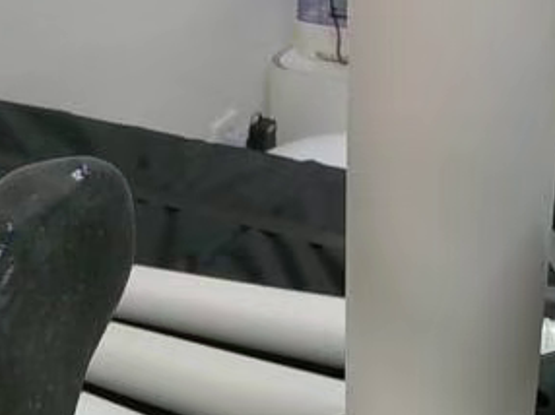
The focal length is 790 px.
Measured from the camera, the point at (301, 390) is 324 millimeters away.
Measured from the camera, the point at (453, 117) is 101 millimeters away.
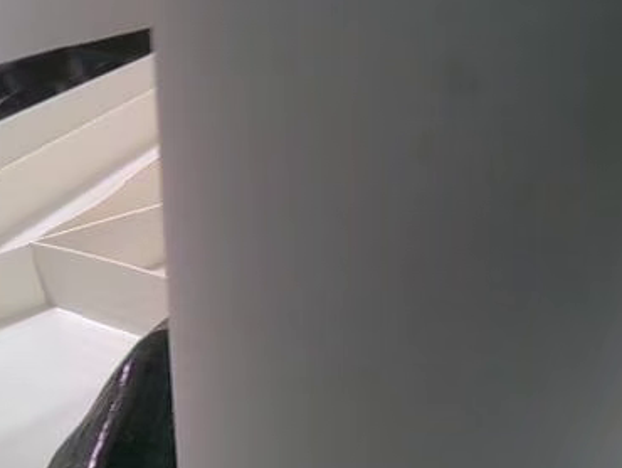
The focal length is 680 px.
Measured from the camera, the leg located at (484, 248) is 48 millimeters away.
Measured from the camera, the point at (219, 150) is 51 millimeters away.
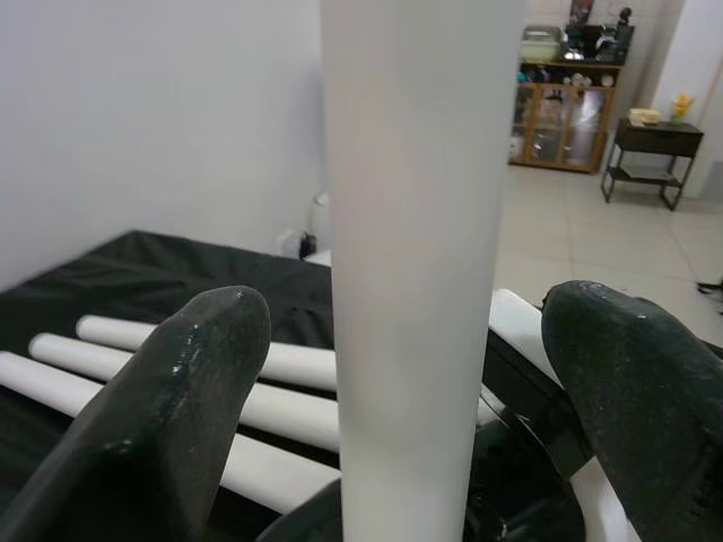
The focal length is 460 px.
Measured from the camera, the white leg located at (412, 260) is 77 millimeters away.
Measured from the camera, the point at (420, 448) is 95 millimeters away.
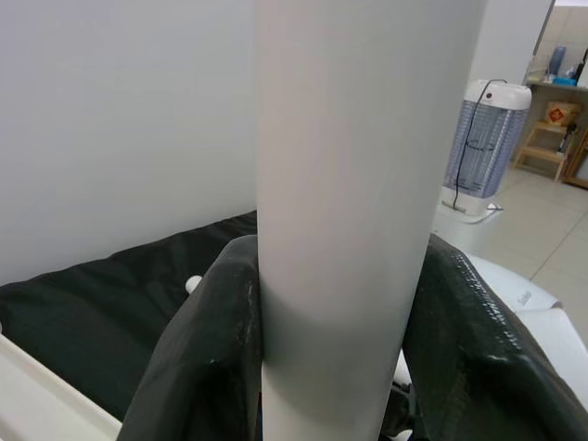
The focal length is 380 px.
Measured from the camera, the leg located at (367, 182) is 59 millimeters away.
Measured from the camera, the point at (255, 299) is 71 millimeters away.
